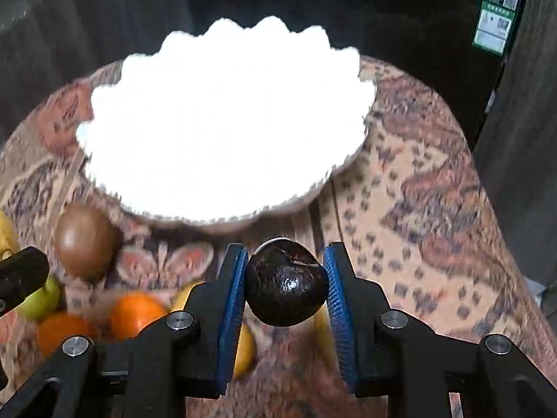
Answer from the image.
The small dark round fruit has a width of three centimetres.
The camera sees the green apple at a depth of twenty-two centimetres.
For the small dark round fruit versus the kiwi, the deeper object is the kiwi.
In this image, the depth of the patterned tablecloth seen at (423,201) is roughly thirty centimetres.
